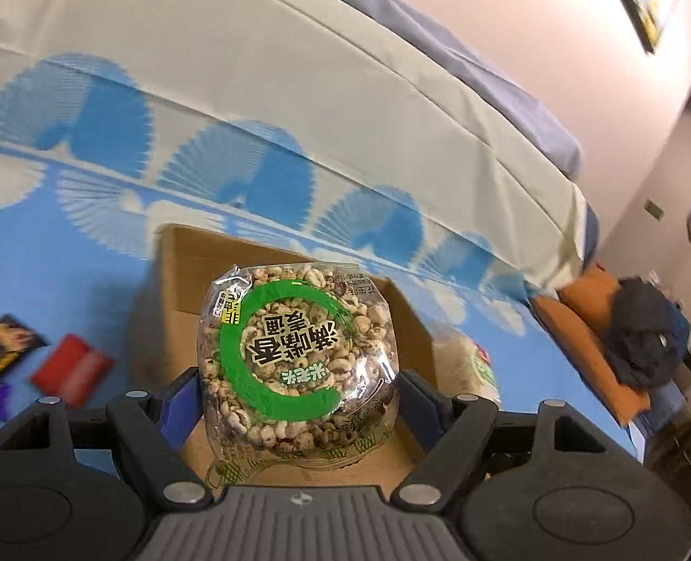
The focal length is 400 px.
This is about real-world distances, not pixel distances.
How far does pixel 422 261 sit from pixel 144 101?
2.200ft

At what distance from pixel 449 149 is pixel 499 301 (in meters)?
0.50

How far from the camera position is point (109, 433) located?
0.08m

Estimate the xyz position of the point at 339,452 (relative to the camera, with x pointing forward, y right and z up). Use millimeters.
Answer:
(127, -1, -58)

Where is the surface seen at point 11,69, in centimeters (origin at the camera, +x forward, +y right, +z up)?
(34.1, -44.4, 29.2)

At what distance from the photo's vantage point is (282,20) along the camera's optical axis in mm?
523

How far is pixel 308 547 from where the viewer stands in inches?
1.94

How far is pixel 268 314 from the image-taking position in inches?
5.68

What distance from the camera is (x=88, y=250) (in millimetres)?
414

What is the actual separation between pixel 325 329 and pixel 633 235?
2.30 meters

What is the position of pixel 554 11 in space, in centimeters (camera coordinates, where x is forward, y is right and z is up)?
(84.9, 63.4, 77.0)

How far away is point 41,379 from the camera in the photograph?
25.6cm

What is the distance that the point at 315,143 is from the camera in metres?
0.65

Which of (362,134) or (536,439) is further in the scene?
(362,134)

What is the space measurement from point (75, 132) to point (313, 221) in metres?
0.44

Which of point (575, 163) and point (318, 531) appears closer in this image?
point (318, 531)

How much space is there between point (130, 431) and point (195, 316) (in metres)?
0.35

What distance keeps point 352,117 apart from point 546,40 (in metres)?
0.75

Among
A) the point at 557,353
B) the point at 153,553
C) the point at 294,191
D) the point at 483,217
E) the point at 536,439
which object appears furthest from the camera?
the point at 557,353

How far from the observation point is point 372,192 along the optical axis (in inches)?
29.82

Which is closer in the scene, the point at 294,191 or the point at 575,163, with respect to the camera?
the point at 294,191

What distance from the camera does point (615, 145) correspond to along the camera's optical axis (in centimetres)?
133.0

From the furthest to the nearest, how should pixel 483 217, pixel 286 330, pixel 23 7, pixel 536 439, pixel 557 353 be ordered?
pixel 557 353 > pixel 483 217 > pixel 23 7 > pixel 286 330 > pixel 536 439
